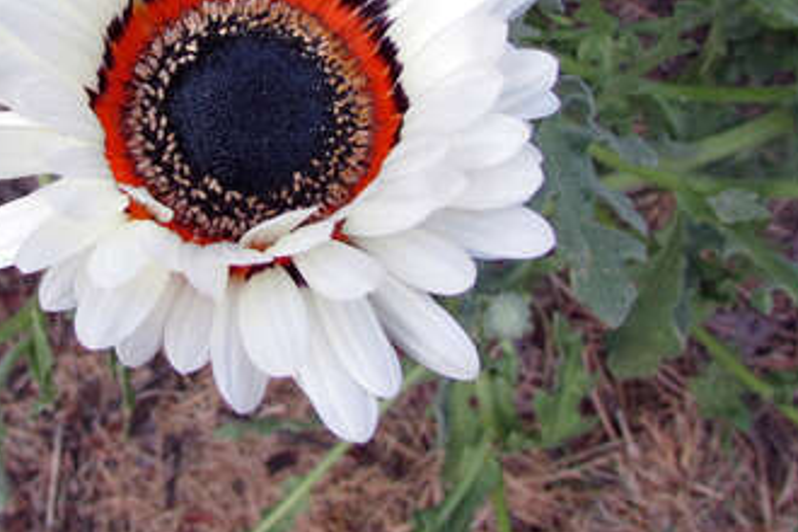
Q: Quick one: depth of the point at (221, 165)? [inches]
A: About 8 inches from the camera.
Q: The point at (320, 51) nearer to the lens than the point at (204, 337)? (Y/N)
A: N.
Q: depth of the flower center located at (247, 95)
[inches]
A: I'd estimate 9 inches.
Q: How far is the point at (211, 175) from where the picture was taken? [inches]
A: Roughly 8 inches from the viewpoint.
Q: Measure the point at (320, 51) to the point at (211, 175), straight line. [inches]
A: About 1 inch apart.
